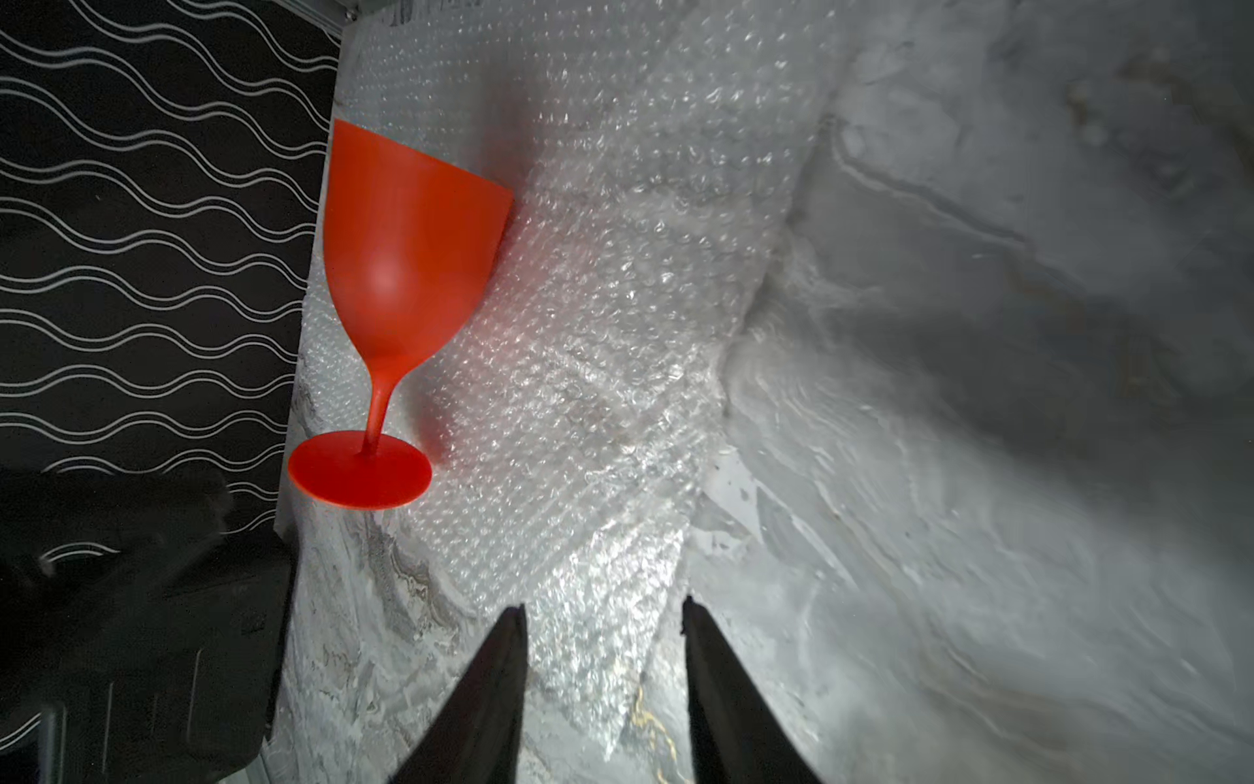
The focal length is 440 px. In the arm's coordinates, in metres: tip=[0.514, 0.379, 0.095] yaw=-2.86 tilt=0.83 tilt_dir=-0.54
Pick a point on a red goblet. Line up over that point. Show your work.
Red goblet: pixel (406, 257)
Spot straight below the gripper: (741, 559)
Error right in the image ~ -0.126 m
Error up in the image ~ 0.112 m
Image right, in the arm's axes = (cos(yaw), sin(yaw)) = (cos(-2.86), sin(-2.86)) = (-0.961, -0.278)
Image up, in the arm's axes = (-sin(yaw), cos(yaw)) = (0.278, -0.961)
Move = error right * image right + error up * image up = -0.126 * (-0.961, -0.278) + 0.112 * (0.278, -0.961) = (0.152, -0.073) m
Target = tip + move = (0.514, 0.379) + (0.152, -0.073) = (0.666, 0.306) m
Length of the move = sqrt(0.152**2 + (-0.073)**2) = 0.169 m
Lined up to begin with (within 0.02 m)? 0.169 >= 0.02, so no
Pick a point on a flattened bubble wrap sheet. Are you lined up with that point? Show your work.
Flattened bubble wrap sheet: pixel (610, 340)
Spot straight below the gripper: (741, 559)
Error right in the image ~ -0.056 m
Error up in the image ~ 0.080 m
Image right, in the arm's axes = (cos(yaw), sin(yaw)) = (cos(-2.86), sin(-2.86)) = (-0.961, -0.278)
Image up, in the arm's axes = (-sin(yaw), cos(yaw)) = (0.278, -0.961)
Move = error right * image right + error up * image up = -0.056 * (-0.961, -0.278) + 0.080 * (0.278, -0.961) = (0.076, -0.061) m
Target = tip + move = (0.514, 0.379) + (0.076, -0.061) = (0.590, 0.318) m
Length of the move = sqrt(0.076**2 + (-0.061)**2) = 0.097 m
Lined up (within 0.02 m)? 0.097 >= 0.02, so no
